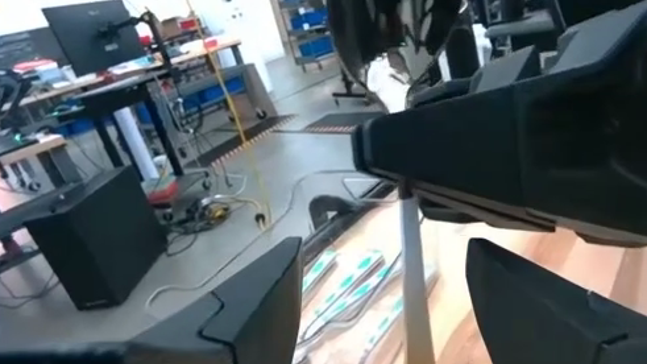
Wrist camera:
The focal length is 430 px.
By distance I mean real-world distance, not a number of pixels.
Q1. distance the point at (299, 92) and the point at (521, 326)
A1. 589 centimetres.

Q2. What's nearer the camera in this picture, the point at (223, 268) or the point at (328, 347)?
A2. The point at (328, 347).

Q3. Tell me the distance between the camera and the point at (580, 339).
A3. 6 centimetres.

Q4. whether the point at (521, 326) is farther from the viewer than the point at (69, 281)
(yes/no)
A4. No.

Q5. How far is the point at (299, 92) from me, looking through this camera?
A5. 582 centimetres.

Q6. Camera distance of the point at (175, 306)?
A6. 214 centimetres.

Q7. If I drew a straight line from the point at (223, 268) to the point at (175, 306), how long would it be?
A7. 32 centimetres.

